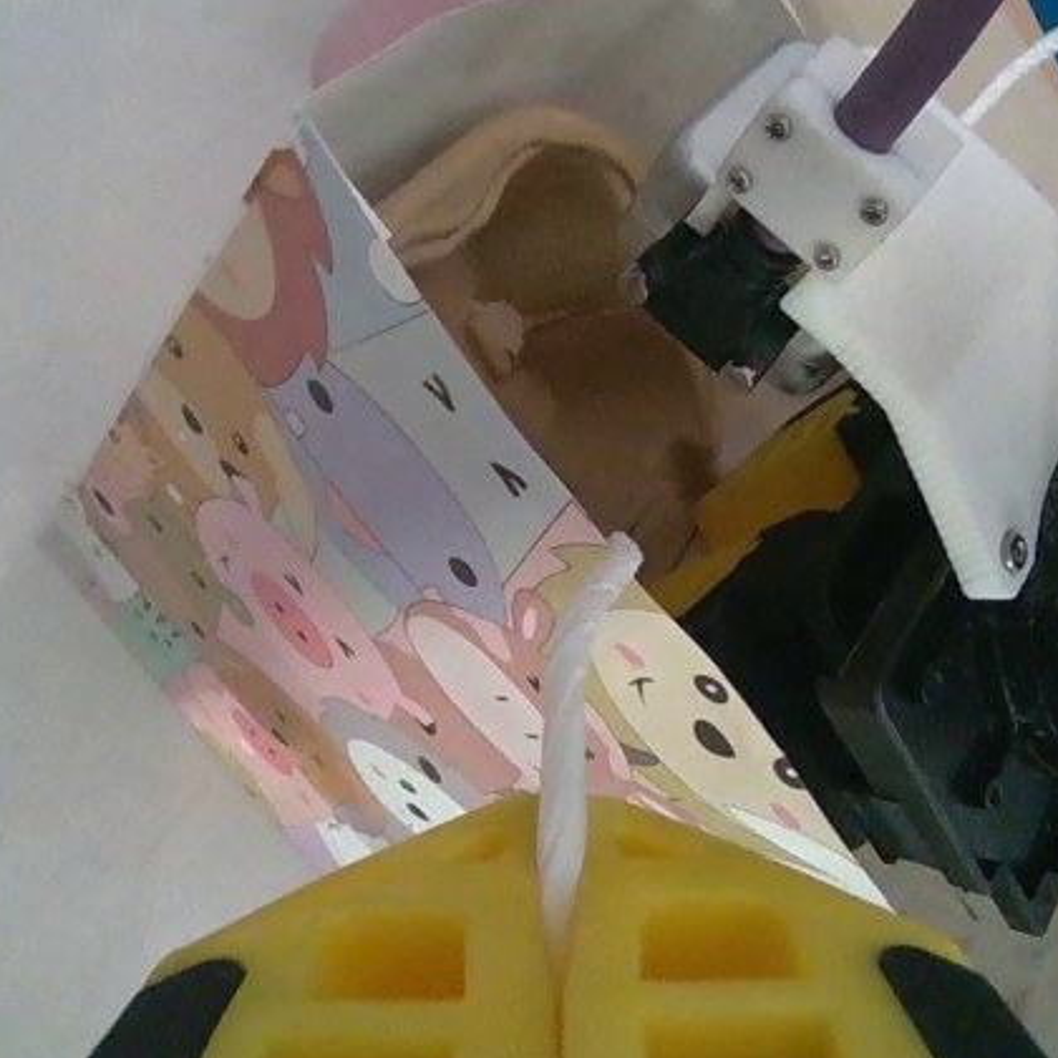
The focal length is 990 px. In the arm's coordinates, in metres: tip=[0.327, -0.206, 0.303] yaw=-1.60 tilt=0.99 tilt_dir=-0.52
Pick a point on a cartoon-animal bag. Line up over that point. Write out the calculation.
Cartoon-animal bag: pixel (369, 608)
Spot straight below the gripper: (43, 871)
Error right in the image ≈ 0.027 m
Error up in the image ≈ 0.051 m
Image right, in the arm's axes = (cos(yaw), sin(yaw)) = (cos(-1.60), sin(-1.60)) = (-0.029, -1.000)
Image up, in the arm's axes = (-sin(yaw), cos(yaw)) = (1.000, -0.029)
Move = error right × image right + error up × image up = 0.027 × (-0.029, -1.000) + 0.051 × (1.000, -0.029) = (0.050, -0.028) m
Goal = tip + move = (0.327, -0.206) + (0.050, -0.028) = (0.377, -0.234) m
Distance to move = √(0.050² + (-0.028)²) = 0.057 m
Lined up already (within 0.02 m)? 0.057 ≥ 0.02, so no
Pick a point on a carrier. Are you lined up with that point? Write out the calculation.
Carrier: pixel (570, 331)
Spot straight below the gripper: (43, 871)
Error right in the image ≈ 0.066 m
Error up in the image ≈ 0.119 m
Image right, in the arm's axes = (cos(yaw), sin(yaw)) = (cos(-1.60), sin(-1.60)) = (-0.029, -1.000)
Image up, in the arm's axes = (-sin(yaw), cos(yaw)) = (1.000, -0.029)
Move = error right × image right + error up × image up = 0.066 × (-0.029, -1.000) + 0.119 × (1.000, -0.029) = (0.117, -0.069) m
Goal = tip + move = (0.327, -0.206) + (0.117, -0.069) = (0.444, -0.275) m
Distance to move = √(0.117² + (-0.069)²) = 0.136 m
Lined up (within 0.02 m)? 0.136 ≥ 0.02, so no
